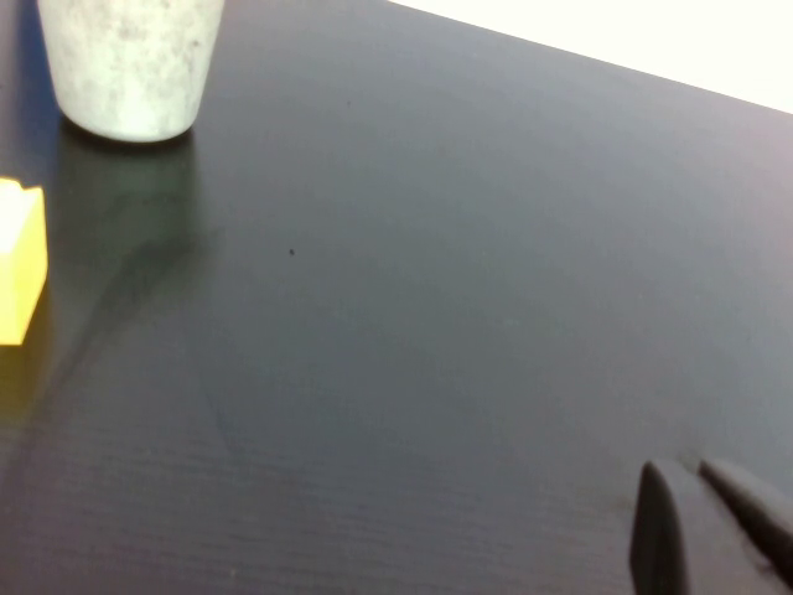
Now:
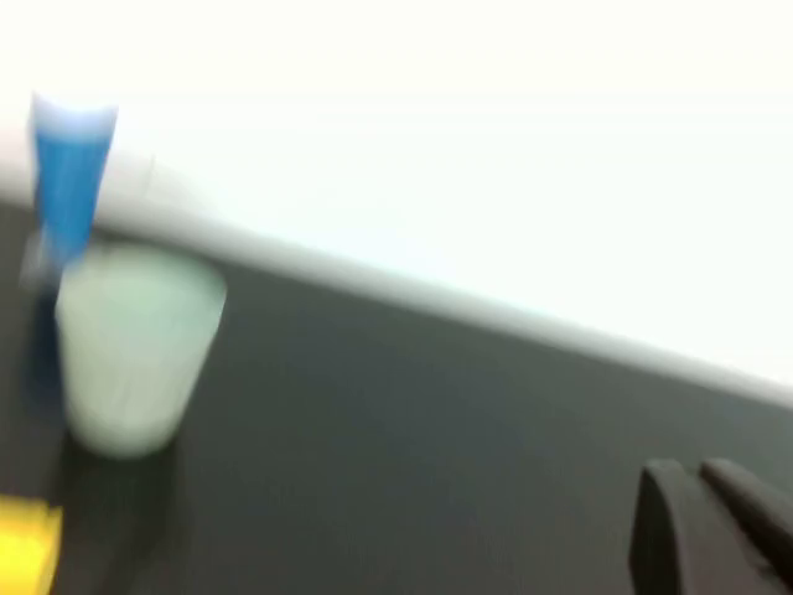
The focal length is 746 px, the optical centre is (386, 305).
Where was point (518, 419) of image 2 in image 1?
[594, 160]
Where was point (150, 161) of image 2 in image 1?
out of view
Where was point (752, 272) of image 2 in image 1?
out of view
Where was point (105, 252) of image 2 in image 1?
out of view
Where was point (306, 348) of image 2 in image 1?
[336, 82]
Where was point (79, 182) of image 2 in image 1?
out of view
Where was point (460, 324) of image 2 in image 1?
[514, 71]
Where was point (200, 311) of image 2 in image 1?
out of view
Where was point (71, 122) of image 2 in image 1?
out of view
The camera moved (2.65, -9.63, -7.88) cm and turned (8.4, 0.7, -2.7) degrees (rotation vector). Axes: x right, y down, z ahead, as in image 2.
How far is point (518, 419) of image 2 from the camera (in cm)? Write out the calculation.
Match in image 1: (594, 160)
Lens distortion: small
Corrected for the turn = (594, 160) rotated by (-8.4, -0.7, 2.7) degrees = (585, 281)
Disparity in y = 281 - 419 = -138 px
Pixels from centre = 281 - 305 = -24 px
Depth = (focal length · move down - pixels from centre · move ahead) / disparity = (746 · (-9.63) - (-24) · (-7.88)) / (-138) = (-7183.98 - 189.12) / (-138) = -7373.1 / (-138) = 53.4 cm
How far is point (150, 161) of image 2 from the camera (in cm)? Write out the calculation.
Match in image 1: out of view, so can't triangulate
Depth by eye ≈ 61.6 cm
